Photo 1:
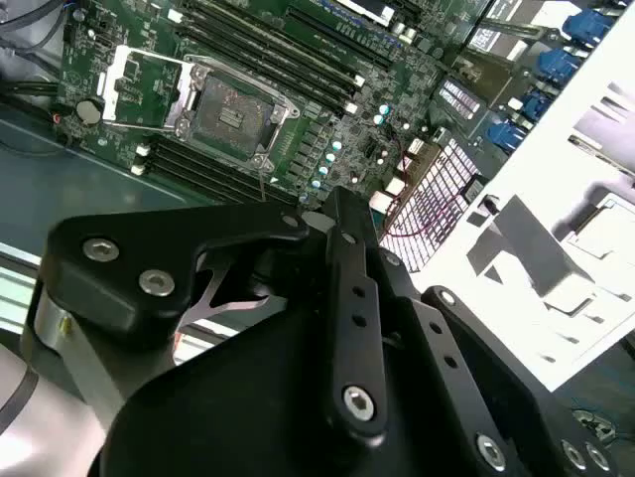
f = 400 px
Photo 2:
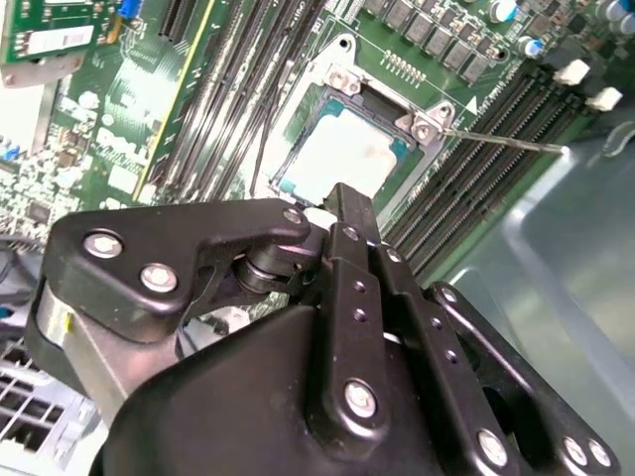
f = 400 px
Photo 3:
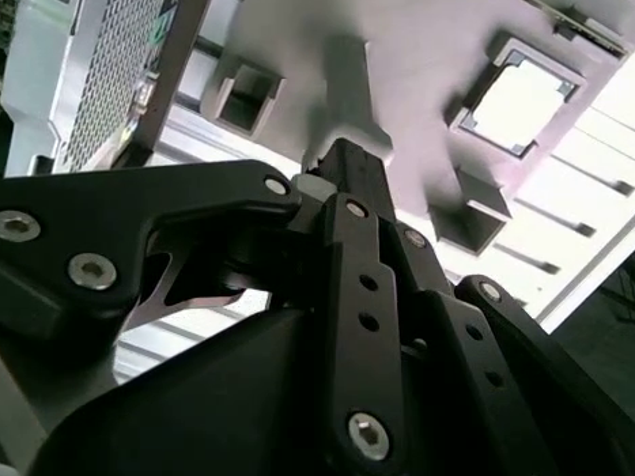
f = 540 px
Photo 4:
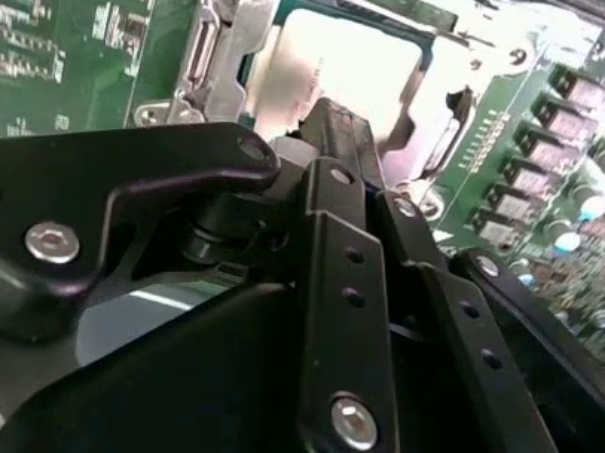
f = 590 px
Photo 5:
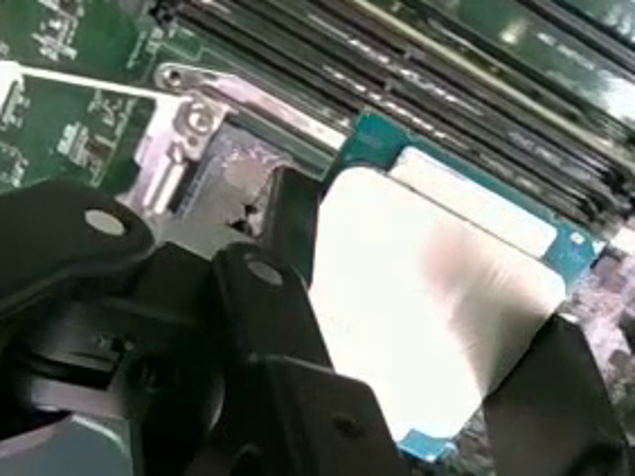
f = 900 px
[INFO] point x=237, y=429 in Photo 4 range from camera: 6.6 centimeters
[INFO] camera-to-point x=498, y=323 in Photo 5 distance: 14.8 centimeters
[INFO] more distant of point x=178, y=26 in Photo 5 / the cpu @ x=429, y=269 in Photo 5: point x=178, y=26 in Photo 5
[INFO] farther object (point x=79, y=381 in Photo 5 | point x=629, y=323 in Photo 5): point x=629, y=323 in Photo 5
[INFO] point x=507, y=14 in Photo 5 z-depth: 24.7 centimeters
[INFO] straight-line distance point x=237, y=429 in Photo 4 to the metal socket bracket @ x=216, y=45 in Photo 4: 11.9 centimeters
